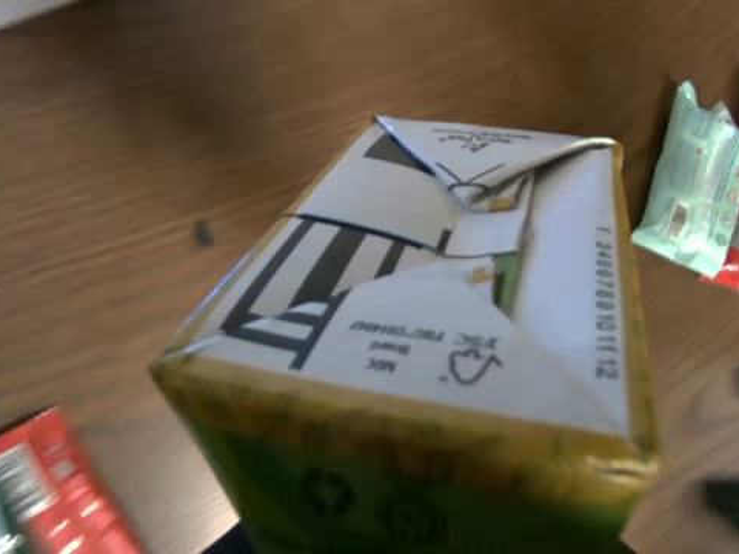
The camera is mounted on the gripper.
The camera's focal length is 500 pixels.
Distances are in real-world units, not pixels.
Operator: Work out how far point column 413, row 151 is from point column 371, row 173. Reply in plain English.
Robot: The real-world distance between point column 413, row 151 and point column 371, row 173 is approximately 0.4 inches.
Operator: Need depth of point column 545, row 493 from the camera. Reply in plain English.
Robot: From the viewpoint of this photo, point column 545, row 493 is 1.8 inches away.
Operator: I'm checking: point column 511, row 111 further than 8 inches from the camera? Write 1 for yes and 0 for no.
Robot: 1
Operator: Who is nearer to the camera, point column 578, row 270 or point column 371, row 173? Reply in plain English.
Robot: In the comparison between point column 578, row 270 and point column 371, row 173, the closer to the camera is point column 578, row 270.
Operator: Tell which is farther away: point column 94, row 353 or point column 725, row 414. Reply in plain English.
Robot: In this photo, of point column 94, row 353 and point column 725, row 414, the more distant one is point column 725, row 414.
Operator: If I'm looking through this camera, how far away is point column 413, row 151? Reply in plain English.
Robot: The camera sees point column 413, row 151 at a depth of 3.6 inches.
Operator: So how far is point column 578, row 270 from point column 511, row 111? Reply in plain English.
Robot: A straight line from point column 578, row 270 to point column 511, row 111 would be 12.0 inches long.
